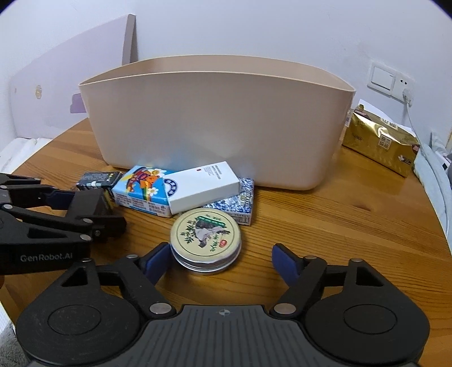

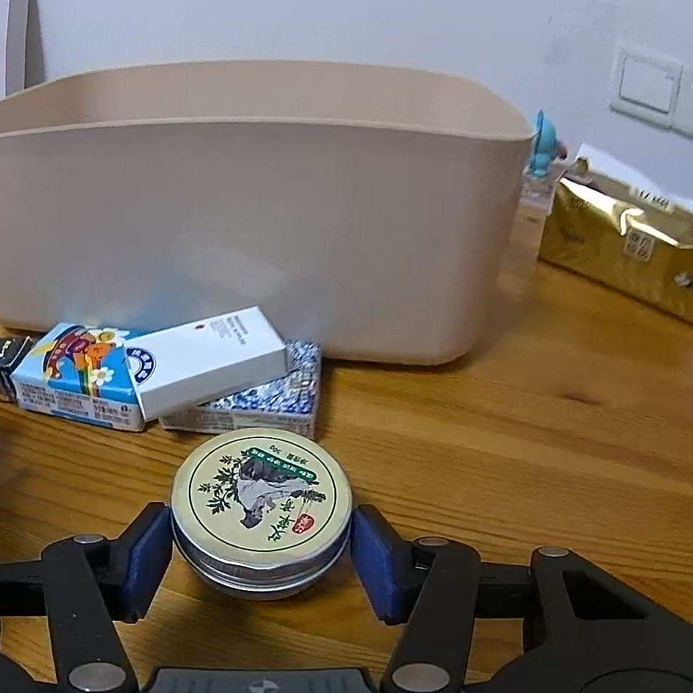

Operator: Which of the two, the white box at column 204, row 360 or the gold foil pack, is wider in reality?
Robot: gold foil pack
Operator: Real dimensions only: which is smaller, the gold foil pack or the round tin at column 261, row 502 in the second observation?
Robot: round tin
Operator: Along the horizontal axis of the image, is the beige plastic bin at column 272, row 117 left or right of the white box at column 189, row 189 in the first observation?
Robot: right
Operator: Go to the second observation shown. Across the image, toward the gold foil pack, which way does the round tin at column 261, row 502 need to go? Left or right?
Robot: right
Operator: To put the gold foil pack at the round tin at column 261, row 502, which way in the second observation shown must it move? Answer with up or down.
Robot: down
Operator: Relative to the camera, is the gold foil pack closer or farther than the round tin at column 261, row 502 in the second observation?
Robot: farther
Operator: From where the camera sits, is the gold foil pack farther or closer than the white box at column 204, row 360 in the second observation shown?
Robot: farther
